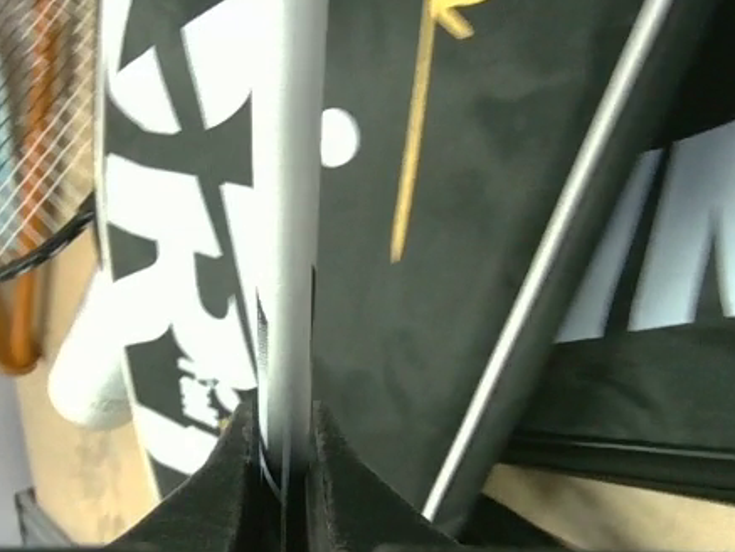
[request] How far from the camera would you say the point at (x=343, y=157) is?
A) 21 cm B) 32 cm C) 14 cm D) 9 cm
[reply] A
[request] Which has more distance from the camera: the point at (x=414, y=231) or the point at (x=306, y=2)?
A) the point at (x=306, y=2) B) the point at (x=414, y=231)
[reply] B
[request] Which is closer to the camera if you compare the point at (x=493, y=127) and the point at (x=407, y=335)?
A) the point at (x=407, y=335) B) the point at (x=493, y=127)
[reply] B
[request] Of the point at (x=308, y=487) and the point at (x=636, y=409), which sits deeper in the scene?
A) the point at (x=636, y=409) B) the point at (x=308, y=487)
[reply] A
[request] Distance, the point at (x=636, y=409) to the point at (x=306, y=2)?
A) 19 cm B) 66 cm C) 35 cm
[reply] A
